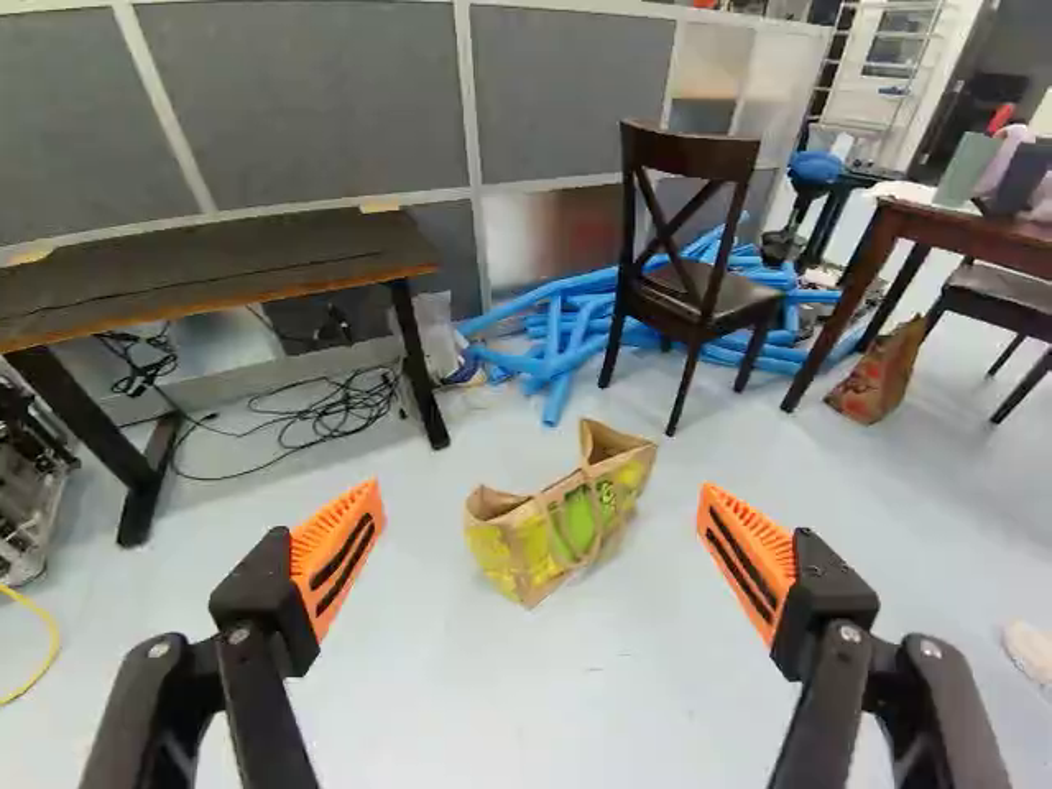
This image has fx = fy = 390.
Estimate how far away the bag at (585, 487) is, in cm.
96.2
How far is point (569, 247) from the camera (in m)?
1.850
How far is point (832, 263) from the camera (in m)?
2.505
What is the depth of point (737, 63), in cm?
170.5
